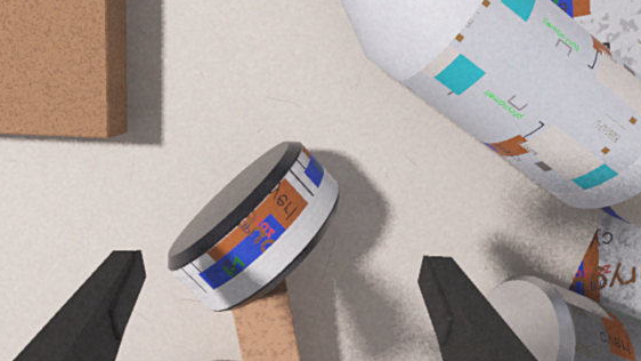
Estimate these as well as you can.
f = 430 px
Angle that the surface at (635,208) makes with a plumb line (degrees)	0 degrees
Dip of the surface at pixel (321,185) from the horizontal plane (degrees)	60 degrees
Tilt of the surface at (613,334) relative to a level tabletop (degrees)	51 degrees
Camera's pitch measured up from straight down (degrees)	15 degrees
